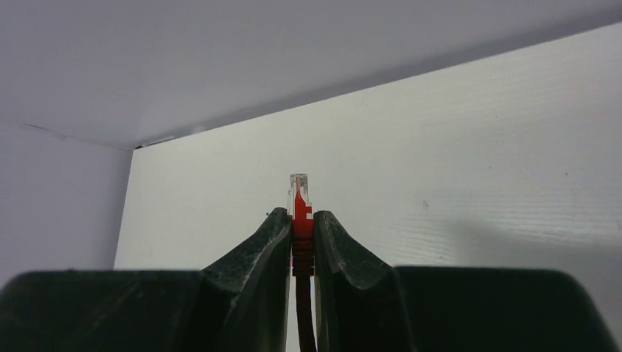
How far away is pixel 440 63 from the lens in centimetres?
21.6

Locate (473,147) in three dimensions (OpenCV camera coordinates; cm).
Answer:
(10.0, -1.7, 19.1)

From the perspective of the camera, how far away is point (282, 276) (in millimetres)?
104

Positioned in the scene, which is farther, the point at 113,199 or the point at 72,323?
the point at 113,199

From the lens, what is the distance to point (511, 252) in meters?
0.167

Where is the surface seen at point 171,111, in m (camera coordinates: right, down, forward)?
(-0.175, -0.081, 0.405)

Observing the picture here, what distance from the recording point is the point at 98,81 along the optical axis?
1.058 feet

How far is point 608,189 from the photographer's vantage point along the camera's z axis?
14.5 centimetres

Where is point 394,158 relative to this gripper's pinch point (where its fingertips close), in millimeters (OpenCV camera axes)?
(65, -30, 80)

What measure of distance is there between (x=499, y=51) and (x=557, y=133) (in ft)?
0.202

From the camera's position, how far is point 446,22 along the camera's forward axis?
0.172 metres

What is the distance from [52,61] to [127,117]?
0.540ft

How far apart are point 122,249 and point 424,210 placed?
632 millimetres

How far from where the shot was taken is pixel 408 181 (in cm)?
21.8

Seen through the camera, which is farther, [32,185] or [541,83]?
[32,185]

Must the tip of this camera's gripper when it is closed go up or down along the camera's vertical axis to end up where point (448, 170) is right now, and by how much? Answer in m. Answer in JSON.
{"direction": "up", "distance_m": 0.021}

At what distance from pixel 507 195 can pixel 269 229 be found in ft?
0.454

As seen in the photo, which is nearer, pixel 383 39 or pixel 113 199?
pixel 383 39

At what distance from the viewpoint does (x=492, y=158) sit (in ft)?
0.599

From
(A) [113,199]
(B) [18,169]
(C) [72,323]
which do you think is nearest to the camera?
(C) [72,323]

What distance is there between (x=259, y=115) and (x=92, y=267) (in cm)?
55.1

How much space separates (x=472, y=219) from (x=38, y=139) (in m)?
0.749

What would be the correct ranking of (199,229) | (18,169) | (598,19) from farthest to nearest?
(18,169), (199,229), (598,19)

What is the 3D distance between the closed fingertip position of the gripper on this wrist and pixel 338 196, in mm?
114

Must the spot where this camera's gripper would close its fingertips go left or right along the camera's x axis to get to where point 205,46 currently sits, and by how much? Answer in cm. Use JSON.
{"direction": "left", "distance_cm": 7.1}

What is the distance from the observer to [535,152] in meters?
0.168

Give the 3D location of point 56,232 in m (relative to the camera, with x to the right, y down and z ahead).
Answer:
(-0.495, 0.111, 0.619)
